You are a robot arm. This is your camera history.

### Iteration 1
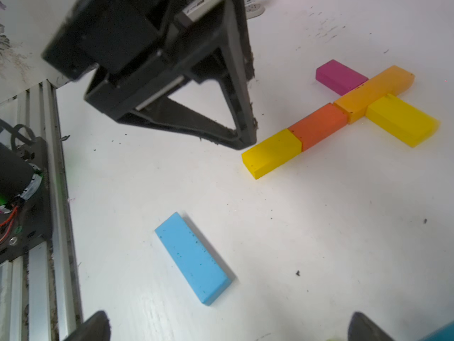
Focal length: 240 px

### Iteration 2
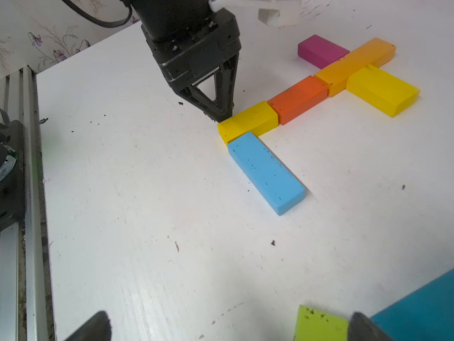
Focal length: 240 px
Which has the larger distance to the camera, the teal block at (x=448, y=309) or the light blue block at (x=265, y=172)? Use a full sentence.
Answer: From the camera's viewpoint, the farther of the teal block at (x=448, y=309) and the light blue block at (x=265, y=172) is the light blue block.

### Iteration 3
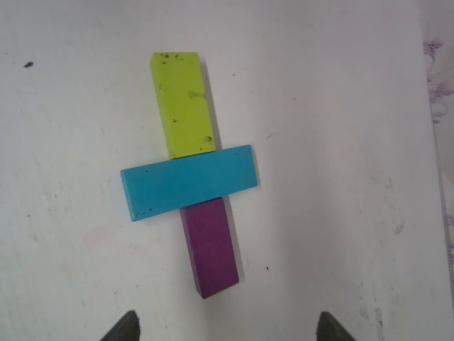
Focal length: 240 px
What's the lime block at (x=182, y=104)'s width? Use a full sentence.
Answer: From the image, the width of the lime block at (x=182, y=104) is estimated at 3.3 cm.
